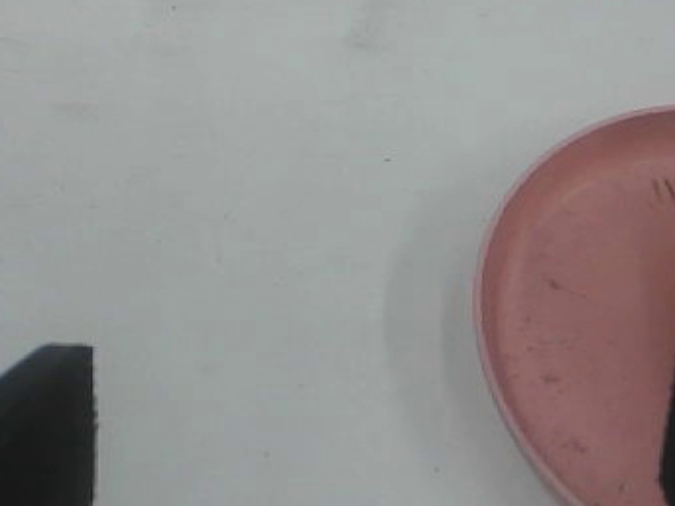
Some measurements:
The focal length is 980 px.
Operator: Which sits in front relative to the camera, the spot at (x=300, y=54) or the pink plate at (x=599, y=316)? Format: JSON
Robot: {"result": "pink plate at (x=599, y=316)"}
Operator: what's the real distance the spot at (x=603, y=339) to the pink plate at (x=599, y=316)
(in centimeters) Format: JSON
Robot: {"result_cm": 1.0}
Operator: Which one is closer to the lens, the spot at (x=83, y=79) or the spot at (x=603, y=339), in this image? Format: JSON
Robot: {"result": "spot at (x=603, y=339)"}
